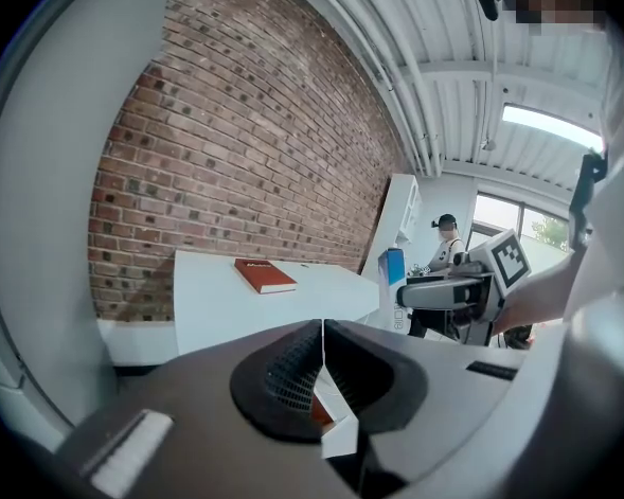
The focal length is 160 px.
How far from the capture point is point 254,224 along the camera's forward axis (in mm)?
845

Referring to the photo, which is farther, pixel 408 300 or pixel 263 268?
pixel 263 268

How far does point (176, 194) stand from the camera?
541 mm

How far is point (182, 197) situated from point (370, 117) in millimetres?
1641

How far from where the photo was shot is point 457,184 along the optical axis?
2.077 meters

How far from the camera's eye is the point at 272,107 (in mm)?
658

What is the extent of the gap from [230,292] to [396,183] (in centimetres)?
195.1

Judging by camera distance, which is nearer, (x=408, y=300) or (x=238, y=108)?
(x=408, y=300)

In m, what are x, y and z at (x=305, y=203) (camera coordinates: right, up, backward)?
(-0.043, 0.303, -1.036)

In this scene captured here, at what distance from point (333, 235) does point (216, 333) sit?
1.150 m

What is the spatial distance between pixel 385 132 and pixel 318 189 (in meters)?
1.233

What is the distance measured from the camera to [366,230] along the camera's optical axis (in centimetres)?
172.7

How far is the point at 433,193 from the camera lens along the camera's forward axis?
2.342 metres

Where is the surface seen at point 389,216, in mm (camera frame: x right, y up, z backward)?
(883, 372, -1685)

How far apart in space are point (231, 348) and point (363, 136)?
164.7 cm

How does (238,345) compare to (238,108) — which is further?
(238,108)

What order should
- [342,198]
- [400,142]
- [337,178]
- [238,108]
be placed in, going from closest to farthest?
[238,108] < [337,178] < [342,198] < [400,142]

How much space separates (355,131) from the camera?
1121 mm

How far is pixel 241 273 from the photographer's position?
0.644m

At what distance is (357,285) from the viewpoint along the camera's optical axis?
3.328ft

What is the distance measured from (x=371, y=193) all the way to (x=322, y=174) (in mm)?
770

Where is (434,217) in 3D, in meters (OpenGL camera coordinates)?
(2.120, 0.532, -2.302)

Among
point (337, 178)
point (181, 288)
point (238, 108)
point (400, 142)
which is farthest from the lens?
point (400, 142)
